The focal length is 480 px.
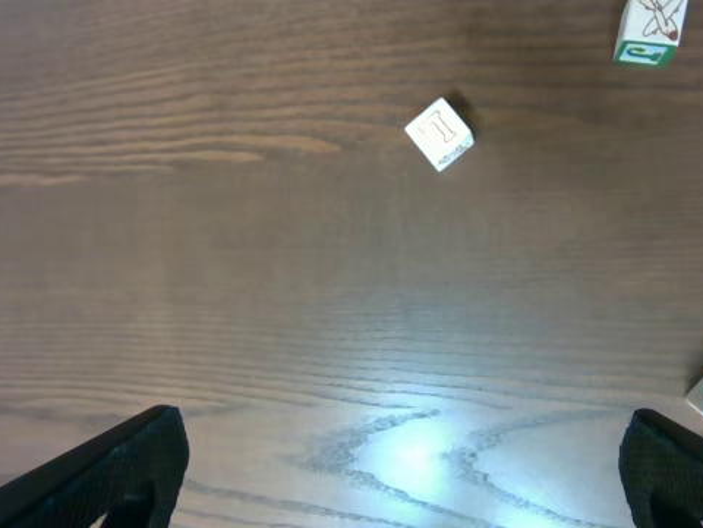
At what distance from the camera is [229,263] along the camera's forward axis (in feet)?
1.19

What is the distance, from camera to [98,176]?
1.311ft

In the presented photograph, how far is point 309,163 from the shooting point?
0.34 metres

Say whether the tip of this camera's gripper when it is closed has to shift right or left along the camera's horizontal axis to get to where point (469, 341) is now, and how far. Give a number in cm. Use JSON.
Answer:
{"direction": "right", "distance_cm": 6.9}

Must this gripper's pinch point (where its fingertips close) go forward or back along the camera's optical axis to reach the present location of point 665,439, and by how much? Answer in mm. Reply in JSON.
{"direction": "back", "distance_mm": 20}

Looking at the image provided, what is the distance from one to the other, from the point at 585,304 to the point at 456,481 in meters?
0.14

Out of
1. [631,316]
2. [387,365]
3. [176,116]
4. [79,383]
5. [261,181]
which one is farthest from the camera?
[79,383]

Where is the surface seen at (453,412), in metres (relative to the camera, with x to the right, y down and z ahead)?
(0.068, 0.099, 0.310)

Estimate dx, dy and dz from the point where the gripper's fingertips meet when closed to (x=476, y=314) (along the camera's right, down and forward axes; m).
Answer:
(0.074, -0.001, 0.211)

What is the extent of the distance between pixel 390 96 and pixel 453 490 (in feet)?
0.88

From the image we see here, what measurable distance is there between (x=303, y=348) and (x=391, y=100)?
18.3cm

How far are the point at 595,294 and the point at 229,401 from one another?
0.27 meters

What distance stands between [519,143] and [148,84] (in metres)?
0.29

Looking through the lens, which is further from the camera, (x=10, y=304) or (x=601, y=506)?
(x=10, y=304)

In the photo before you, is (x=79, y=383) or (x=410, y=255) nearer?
(x=410, y=255)

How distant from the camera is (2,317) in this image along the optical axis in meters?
0.43

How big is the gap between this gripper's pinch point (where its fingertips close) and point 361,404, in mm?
243

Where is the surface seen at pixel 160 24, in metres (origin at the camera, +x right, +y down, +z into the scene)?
(-0.147, -0.186, 0.383)

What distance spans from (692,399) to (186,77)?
41.0 centimetres

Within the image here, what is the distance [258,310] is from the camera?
355 mm

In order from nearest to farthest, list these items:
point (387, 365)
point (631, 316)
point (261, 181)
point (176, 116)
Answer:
point (631, 316) → point (387, 365) → point (261, 181) → point (176, 116)

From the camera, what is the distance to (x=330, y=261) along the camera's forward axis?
33.8cm

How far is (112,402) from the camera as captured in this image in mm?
394

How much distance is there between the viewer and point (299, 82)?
1.135 ft

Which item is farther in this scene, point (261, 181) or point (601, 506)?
point (261, 181)

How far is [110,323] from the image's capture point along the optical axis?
39.5 centimetres

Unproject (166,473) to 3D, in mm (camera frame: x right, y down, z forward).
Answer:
(-35, 40, 94)
